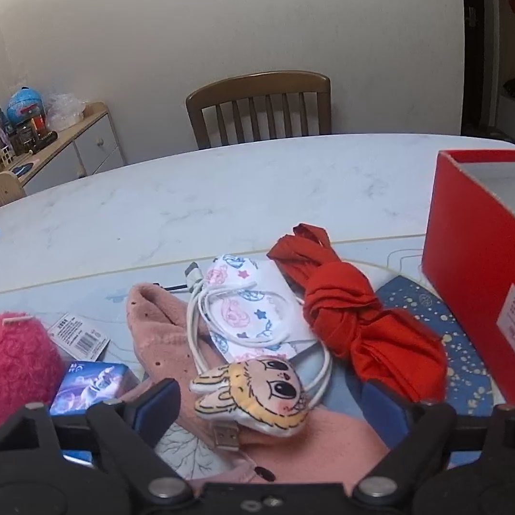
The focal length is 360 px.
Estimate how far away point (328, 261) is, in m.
0.234
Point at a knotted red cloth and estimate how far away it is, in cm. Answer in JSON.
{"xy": [387, 345], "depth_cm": 19.1}
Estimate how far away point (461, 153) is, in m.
0.199
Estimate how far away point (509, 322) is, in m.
0.167
